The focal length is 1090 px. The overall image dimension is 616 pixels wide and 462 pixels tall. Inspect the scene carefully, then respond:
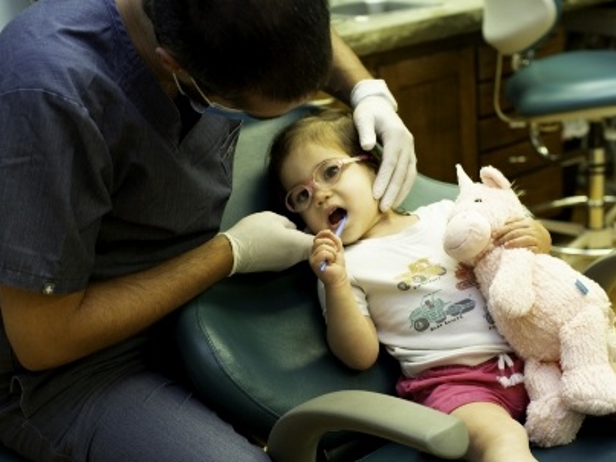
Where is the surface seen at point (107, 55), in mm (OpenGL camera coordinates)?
(-246, 215, -1358)

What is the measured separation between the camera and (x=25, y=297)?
130 cm

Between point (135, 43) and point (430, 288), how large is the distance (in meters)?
0.55

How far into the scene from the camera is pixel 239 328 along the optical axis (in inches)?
58.3

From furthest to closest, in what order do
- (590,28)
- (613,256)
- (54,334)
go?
1. (590,28)
2. (613,256)
3. (54,334)

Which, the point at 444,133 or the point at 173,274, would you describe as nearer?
the point at 173,274

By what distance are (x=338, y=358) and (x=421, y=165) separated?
169 centimetres

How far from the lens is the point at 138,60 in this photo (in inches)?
53.7

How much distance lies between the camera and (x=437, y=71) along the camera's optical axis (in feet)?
10.3

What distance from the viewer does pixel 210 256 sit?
4.82 ft

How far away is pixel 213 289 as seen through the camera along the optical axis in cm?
151

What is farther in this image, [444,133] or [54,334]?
[444,133]

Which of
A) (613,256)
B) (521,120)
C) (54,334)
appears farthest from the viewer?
(521,120)

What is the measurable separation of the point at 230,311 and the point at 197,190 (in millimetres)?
170

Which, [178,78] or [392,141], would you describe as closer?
[178,78]

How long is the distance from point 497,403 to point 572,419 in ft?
0.36

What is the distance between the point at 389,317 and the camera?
158cm

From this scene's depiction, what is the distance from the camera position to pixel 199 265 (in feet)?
4.79

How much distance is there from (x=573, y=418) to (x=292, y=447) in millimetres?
378

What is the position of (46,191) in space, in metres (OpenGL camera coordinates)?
(-0.30, 0.04, -1.26)

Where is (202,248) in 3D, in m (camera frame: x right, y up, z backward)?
(-0.14, -0.02, -1.48)

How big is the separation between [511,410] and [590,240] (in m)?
1.68

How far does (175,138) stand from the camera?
142 cm
